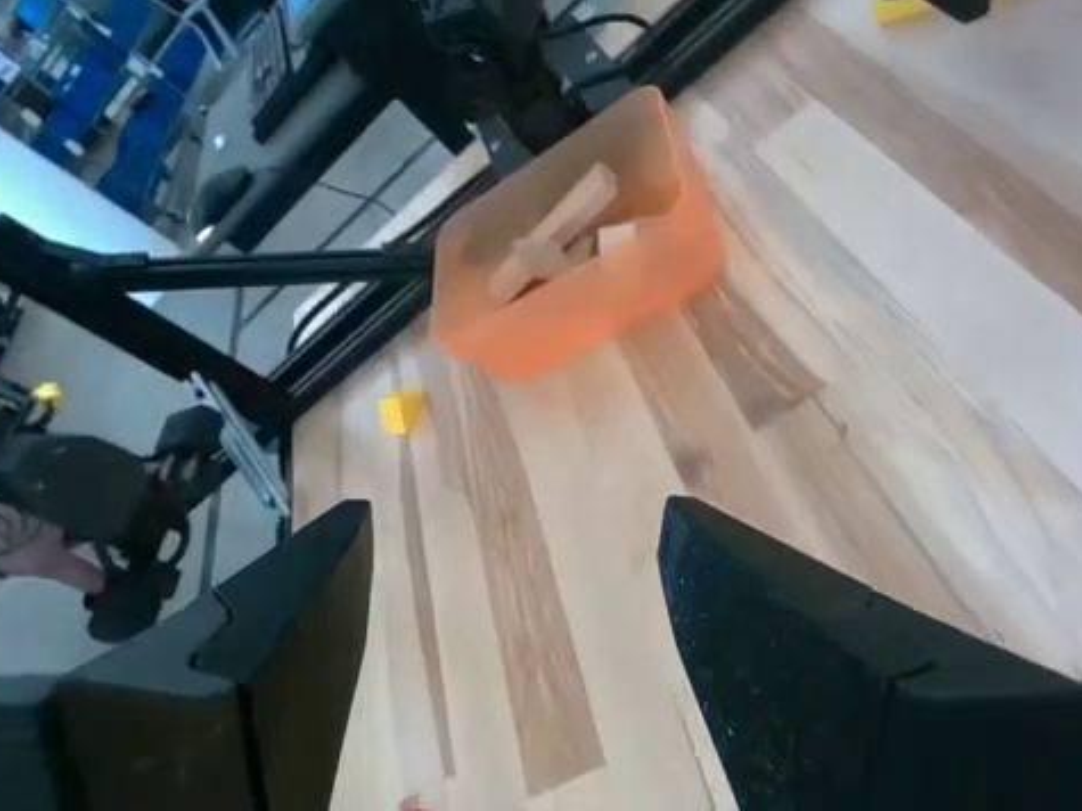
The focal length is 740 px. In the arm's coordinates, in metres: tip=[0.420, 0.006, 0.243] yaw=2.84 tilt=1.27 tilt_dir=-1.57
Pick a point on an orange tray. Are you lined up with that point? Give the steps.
Orange tray: at (522, 336)
Going straight down, the gripper lands: below the picture
Gap right in the picture: about -0.118 m
Gap up in the picture: about 0.304 m
Picture right, in the arm's axes = (cos(yaw), sin(yaw)) = (cos(2.84), sin(2.84)) = (-0.955, 0.297)
Picture up, in the arm's axes = (-sin(yaw), cos(yaw)) = (-0.297, -0.955)
Move = gap right * picture right + gap up * picture up = -0.118 * (-0.955, 0.297) + 0.304 * (-0.297, -0.955) = (0.022, -0.325) m
New position = tip + move = (0.420, 0.006) + (0.022, -0.325) = (0.442, -0.319) m
Length of the move = sqrt(0.022^2 + (-0.325)^2) = 0.326 m
Lined up (within 0.02 m)? 0.326 >= 0.02, so no
